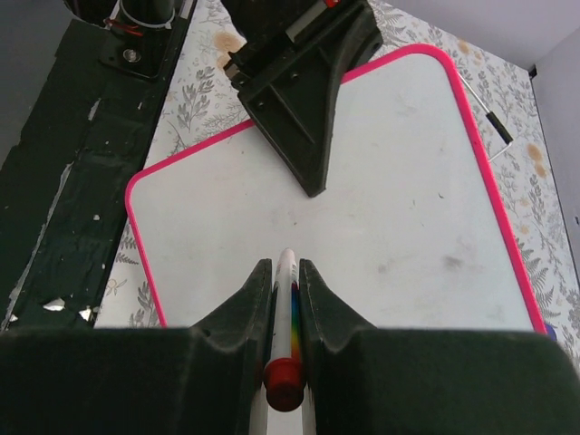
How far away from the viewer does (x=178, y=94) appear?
17.60 inches

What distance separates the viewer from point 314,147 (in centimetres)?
23.8

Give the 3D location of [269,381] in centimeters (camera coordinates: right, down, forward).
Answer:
(-0.5, 3.7, 8.2)

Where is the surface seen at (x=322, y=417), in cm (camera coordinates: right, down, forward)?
(0.6, 3.5, 6.3)

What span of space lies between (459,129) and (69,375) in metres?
0.233

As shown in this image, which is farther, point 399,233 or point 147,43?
point 147,43

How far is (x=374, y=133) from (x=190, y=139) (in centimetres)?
26.7

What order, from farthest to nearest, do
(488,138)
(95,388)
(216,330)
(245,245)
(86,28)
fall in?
(488,138)
(86,28)
(245,245)
(216,330)
(95,388)

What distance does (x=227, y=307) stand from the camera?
0.311 feet

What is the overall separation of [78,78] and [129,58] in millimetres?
65

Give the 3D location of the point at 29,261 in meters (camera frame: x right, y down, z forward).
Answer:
(-0.241, 0.037, 0.325)

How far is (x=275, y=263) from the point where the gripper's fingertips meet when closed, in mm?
109

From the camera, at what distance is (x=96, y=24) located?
0.441 m

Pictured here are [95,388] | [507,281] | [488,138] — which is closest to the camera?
[95,388]

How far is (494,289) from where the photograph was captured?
21.7 centimetres

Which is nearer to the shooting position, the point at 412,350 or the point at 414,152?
the point at 412,350

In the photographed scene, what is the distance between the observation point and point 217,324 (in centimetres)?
8.3

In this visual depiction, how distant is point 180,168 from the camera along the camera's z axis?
0.936ft

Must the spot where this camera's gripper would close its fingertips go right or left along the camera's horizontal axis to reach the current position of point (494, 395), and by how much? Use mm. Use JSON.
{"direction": "right", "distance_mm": 19}

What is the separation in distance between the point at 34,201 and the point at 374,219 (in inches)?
12.84

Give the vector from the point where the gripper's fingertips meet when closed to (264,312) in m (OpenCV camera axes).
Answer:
(-0.006, 0.005, -0.055)

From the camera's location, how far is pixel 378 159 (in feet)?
0.767

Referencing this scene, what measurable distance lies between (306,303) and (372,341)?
6.5 centimetres

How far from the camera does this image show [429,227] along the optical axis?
22.7cm

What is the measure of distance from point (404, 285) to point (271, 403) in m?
0.173

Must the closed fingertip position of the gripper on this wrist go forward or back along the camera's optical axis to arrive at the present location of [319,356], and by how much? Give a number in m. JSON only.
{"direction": "back", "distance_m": 0.090}

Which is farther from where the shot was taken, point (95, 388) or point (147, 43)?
point (147, 43)
